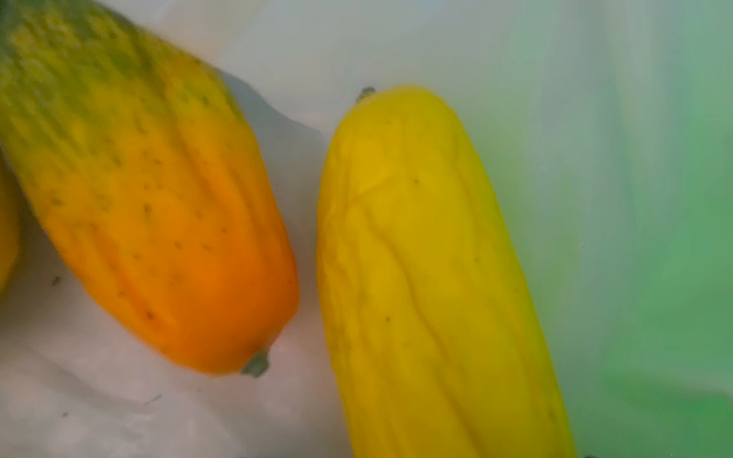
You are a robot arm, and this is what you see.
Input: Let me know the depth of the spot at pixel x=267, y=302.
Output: 86 millimeters
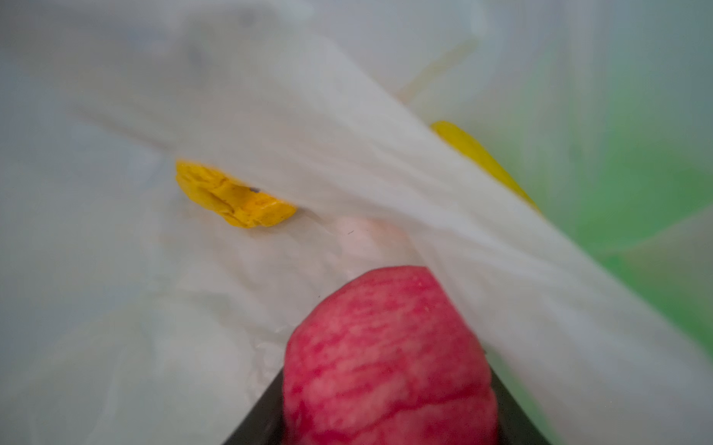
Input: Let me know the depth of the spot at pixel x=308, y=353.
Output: 72 millimeters
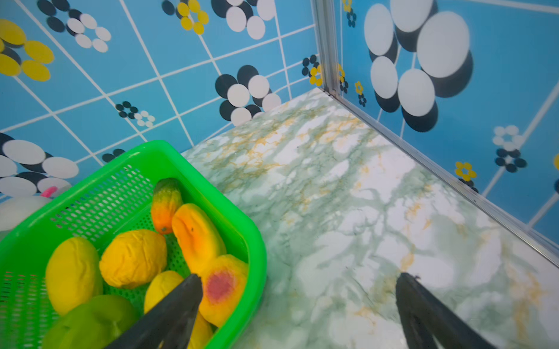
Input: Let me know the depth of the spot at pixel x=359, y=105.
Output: 492 millimeters
